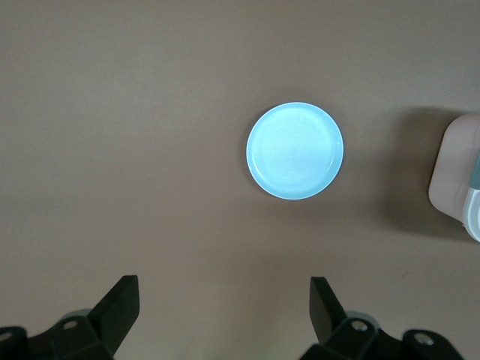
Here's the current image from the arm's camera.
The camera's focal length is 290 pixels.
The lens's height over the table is 22.6 inches.
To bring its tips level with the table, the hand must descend 16.7 inches.
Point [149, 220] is 0.0 inches above the table.
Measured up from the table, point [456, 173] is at 3.3 inches.
